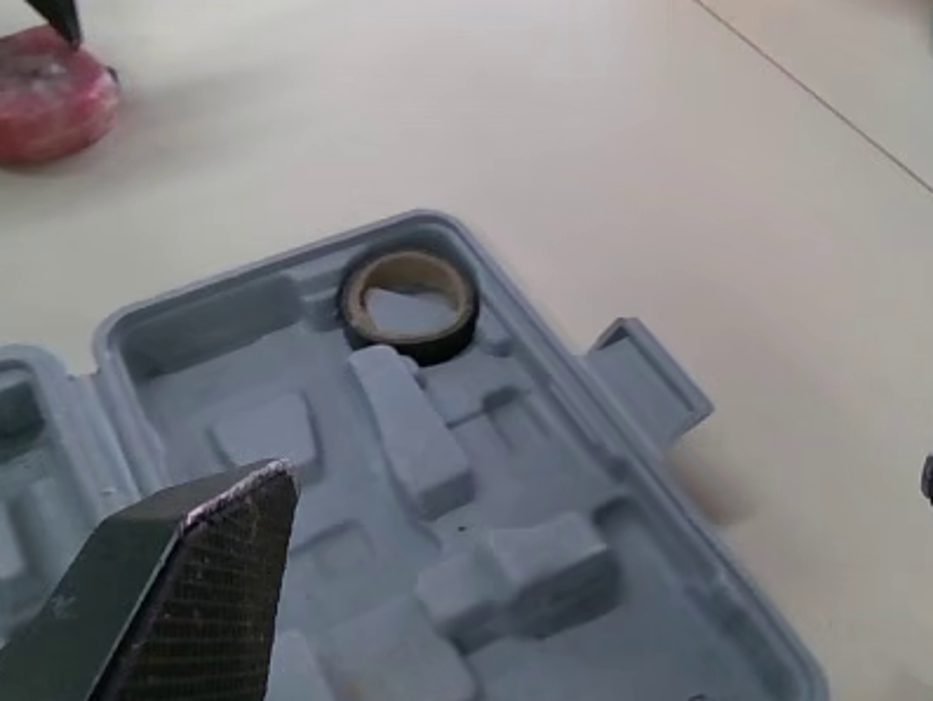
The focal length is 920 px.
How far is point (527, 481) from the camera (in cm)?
25.4
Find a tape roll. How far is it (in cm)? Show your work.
Pixel: (407, 269)
Endpoints: (340, 285), (474, 321)
Apparent size = sqrt((474 - 340)**2 + (321 - 285)**2) = 139 px
Real size ~ 4.5 cm
Depth = focal length * real size / apparent size = 920 * 4.5 / 139 = 29.8 cm
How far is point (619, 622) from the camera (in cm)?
23.2
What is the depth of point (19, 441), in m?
0.250
